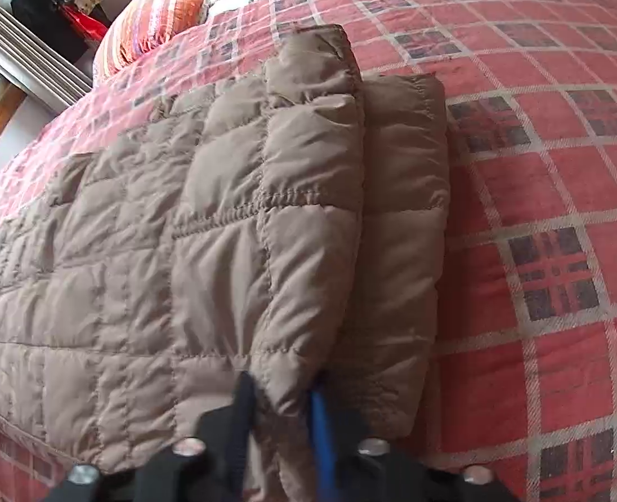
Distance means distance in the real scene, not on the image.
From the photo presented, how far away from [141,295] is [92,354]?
0.140ft

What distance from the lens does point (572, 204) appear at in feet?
0.489

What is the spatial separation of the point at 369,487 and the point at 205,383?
0.081m

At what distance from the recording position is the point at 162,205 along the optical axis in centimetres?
16.8

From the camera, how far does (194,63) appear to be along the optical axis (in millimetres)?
353

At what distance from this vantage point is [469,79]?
0.680 ft

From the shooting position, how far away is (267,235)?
131 mm

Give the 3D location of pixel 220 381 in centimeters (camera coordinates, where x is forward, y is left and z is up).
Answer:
(12.3, 3.3, -4.9)

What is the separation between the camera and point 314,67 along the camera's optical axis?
0.510 feet

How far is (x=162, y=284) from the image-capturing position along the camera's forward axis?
0.146 metres

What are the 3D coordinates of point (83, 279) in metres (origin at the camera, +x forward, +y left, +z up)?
(0.170, 0.129, -0.012)

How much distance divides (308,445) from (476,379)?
8.2 cm

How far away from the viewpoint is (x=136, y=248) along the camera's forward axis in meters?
0.163

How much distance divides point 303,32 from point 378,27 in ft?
0.498

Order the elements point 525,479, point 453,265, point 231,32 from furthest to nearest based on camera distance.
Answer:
point 231,32
point 453,265
point 525,479

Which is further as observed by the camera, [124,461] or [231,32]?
[231,32]

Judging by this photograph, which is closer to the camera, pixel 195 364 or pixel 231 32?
pixel 195 364

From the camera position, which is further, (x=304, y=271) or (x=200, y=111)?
(x=200, y=111)

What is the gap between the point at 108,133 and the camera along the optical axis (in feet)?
1.184

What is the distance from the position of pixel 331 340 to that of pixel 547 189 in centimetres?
14.9

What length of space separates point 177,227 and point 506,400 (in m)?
0.171

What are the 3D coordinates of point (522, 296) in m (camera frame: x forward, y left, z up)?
(0.142, -0.102, -0.018)

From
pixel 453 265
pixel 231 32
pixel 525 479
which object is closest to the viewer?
pixel 525 479
